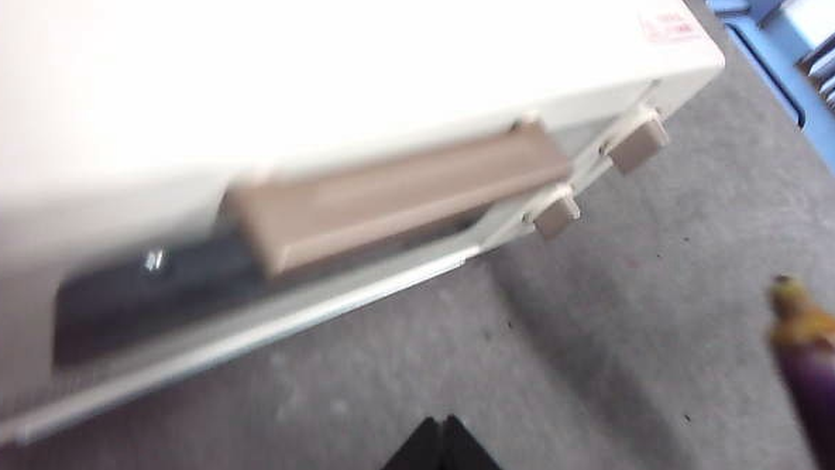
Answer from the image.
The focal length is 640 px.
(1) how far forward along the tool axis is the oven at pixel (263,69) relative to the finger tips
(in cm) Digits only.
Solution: 8.6
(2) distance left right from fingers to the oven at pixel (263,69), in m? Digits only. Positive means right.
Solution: -0.052
